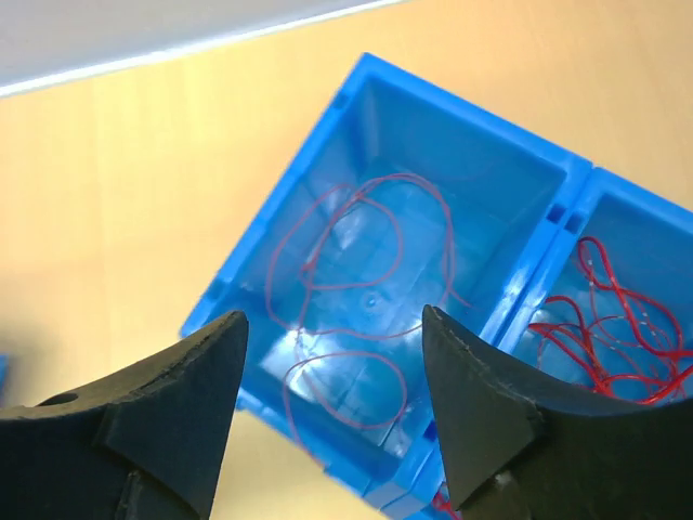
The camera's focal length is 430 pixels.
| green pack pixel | Not in the image. |
